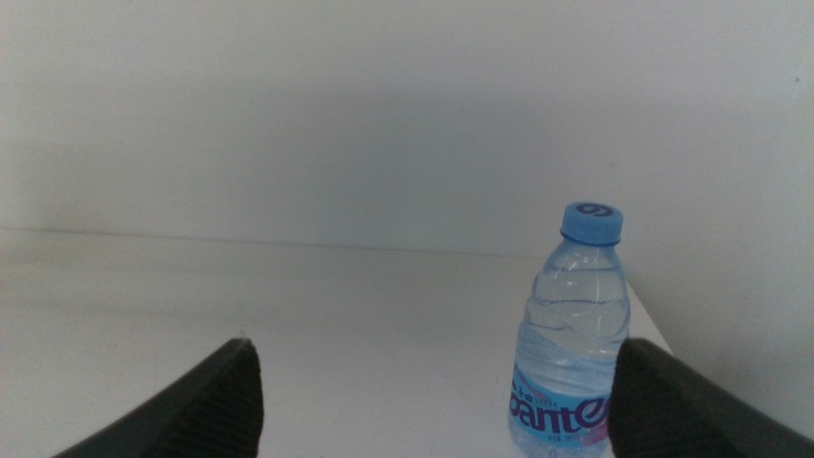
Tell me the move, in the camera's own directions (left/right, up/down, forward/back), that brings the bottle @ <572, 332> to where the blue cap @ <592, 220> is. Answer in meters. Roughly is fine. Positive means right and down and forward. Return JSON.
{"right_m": 0.01, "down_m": -0.06, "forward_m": -0.02}
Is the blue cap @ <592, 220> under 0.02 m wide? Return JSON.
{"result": false}
